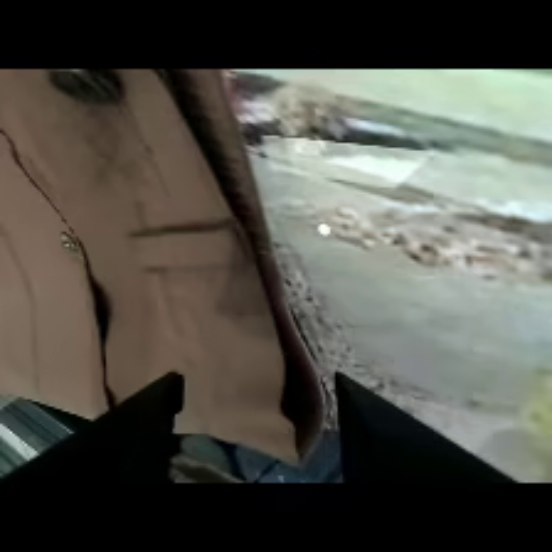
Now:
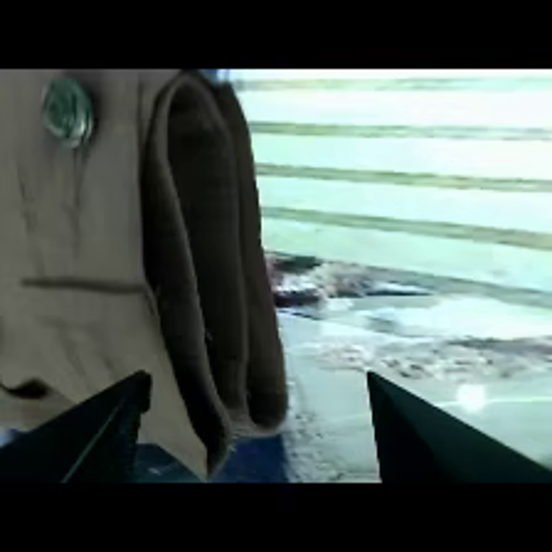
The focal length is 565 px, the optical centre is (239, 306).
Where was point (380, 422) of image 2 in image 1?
on the gripper
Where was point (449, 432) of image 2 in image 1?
on the gripper
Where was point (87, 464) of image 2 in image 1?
on the gripper
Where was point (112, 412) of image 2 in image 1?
on the gripper
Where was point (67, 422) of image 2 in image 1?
on the gripper
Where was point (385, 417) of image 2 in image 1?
on the gripper
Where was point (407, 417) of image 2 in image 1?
on the gripper
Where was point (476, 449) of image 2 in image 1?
on the gripper
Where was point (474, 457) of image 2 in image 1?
on the gripper
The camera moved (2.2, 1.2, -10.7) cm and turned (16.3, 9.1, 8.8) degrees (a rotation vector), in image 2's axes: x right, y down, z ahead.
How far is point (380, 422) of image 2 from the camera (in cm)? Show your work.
Match in image 1: it moves with the camera, so can't triangulate
Depth ≈ 15.2 cm
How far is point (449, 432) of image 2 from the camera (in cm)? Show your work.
Match in image 1: it moves with the camera, so can't triangulate
Depth ≈ 12.4 cm
